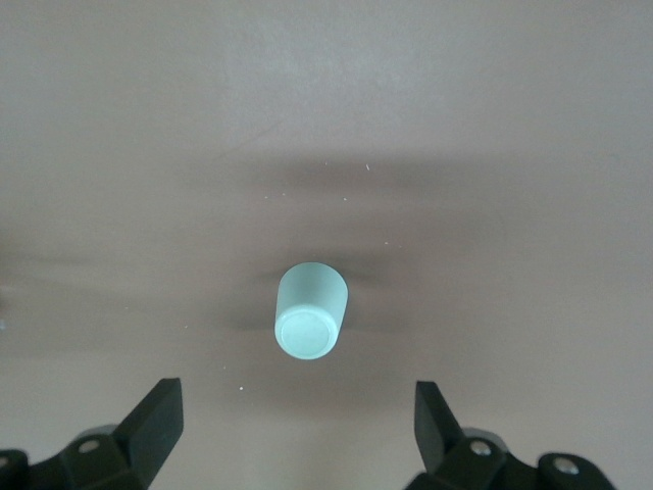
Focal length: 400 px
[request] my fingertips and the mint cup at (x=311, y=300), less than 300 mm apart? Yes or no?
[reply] Yes
